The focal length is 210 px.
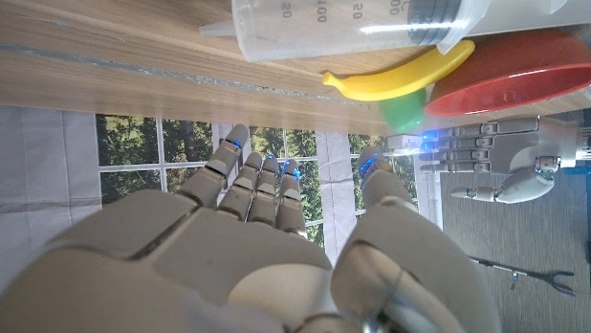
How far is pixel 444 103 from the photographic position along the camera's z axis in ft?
1.079

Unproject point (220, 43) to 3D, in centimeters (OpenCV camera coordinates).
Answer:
(-8.1, -12.3, 23.6)

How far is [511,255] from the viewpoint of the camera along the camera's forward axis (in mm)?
1500

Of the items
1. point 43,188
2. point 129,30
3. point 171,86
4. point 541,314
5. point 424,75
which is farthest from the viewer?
point 541,314

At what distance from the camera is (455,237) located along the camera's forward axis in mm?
1802

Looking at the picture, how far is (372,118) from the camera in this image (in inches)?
23.04

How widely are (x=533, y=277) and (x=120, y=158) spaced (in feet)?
7.522

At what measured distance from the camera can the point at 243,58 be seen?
26.7 centimetres

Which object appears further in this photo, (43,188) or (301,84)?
(43,188)

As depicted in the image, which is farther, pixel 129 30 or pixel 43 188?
pixel 43 188

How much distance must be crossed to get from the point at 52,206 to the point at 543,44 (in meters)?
0.772

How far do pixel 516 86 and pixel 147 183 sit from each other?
692mm

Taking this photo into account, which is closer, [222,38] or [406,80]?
[222,38]

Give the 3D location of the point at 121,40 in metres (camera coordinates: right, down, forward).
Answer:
(-0.178, -0.119, 0.225)

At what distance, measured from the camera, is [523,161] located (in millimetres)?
328

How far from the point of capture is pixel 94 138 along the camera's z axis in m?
0.454

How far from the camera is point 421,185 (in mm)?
964

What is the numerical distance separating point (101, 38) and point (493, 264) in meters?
2.299

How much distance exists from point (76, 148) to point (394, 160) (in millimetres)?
1013

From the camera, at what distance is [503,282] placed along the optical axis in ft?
5.005

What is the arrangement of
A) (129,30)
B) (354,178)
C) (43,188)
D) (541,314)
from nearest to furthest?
1. (129,30)
2. (43,188)
3. (354,178)
4. (541,314)

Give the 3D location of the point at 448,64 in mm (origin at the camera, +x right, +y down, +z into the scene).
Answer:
(184, -113, 261)

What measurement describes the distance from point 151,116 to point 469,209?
2.169 meters
